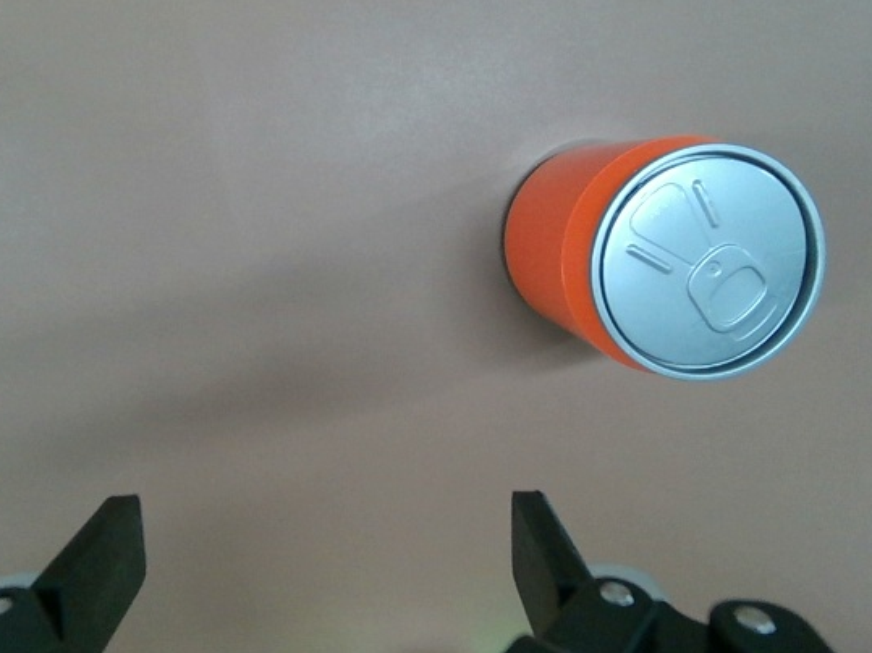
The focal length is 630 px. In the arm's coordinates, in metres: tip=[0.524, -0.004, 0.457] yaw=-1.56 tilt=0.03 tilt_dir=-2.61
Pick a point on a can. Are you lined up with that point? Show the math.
Can: at (673, 251)
Going straight down, the gripper lands at: (347, 267)
Gap right in the picture ≈ 0.227 m
Gap up in the picture ≈ 0.034 m
Picture right, in the arm's axes = (cos(yaw), sin(yaw)) = (cos(-1.56), sin(-1.56)) = (0.011, -1.000)
Picture up, in the arm's axes = (-sin(yaw), cos(yaw)) = (1.000, 0.011)
Move = gap right × picture right + gap up × picture up = 0.227 × (0.011, -1.000) + 0.034 × (1.000, 0.011) = (0.036, -0.227) m
Goal = tip + move = (0.524, -0.004) + (0.036, -0.227) = (0.560, -0.231) m
Length of the move = √(0.036² + (-0.227)²) = 0.230 m
Lined up (within 0.02 m)? 0.230 ≥ 0.02, so no
